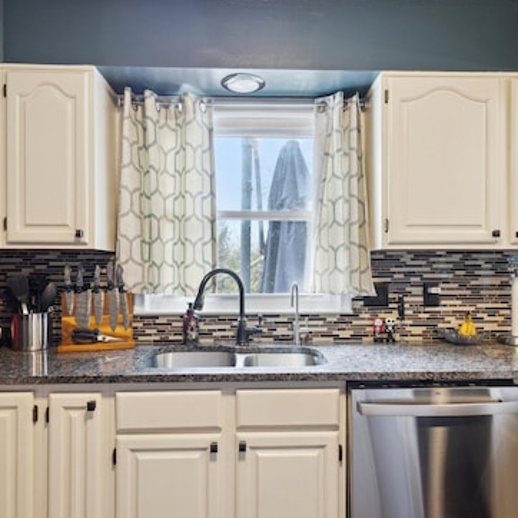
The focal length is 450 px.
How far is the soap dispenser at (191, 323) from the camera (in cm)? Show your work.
Endpoints: (191, 302), (191, 344)
Physical span ≈ 20.0 cm
Span in pixels = 344 - 302 = 42 px
Depth = focal length * physical span / span in pixels = 450 * 20.0 / 42 = 214.3 cm
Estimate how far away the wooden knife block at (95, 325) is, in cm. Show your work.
Endpoints: (61, 321), (131, 321)
Physical span ≈ 32.5 cm
Span in pixels = 131 - 61 = 70 px
Depth = focal length * physical span / span in pixels = 450 * 32.5 / 70 = 208.9 cm
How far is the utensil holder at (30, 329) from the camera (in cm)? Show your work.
Endpoints: (31, 312), (31, 352)
Physical span ≈ 17.7 cm
Span in pixels = 352 - 312 = 40 px
Depth = focal length * physical span / span in pixels = 450 * 17.7 / 40 = 199.1 cm
